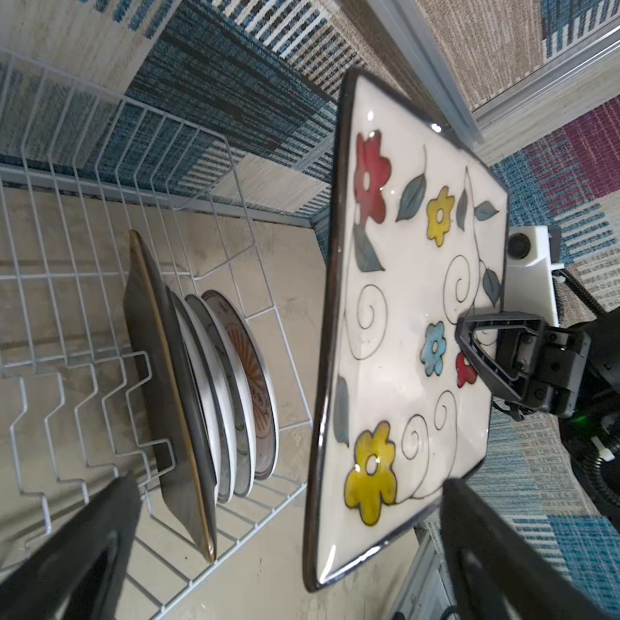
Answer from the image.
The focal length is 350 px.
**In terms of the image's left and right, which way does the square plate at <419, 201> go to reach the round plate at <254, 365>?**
left

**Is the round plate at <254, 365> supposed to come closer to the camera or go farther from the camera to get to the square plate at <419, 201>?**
closer

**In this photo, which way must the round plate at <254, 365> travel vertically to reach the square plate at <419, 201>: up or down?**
up

